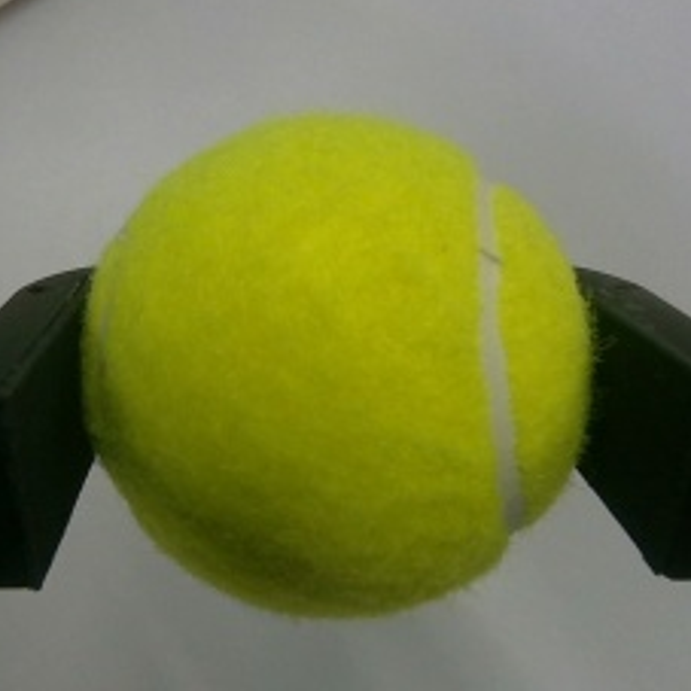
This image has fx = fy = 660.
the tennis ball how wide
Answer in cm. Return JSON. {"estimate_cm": 5.8}
